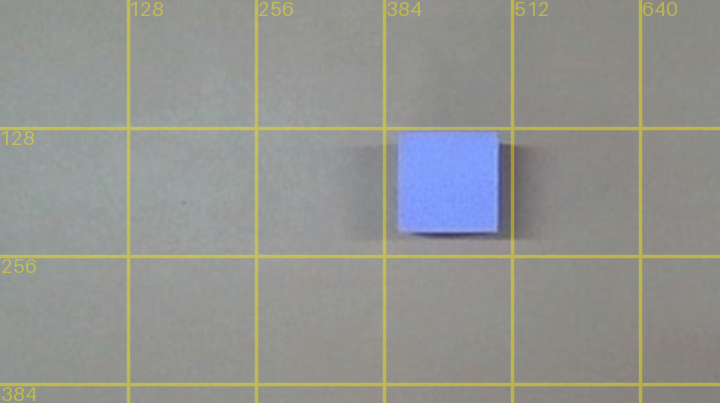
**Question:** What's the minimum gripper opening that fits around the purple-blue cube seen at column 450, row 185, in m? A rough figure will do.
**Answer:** 0.06 m.

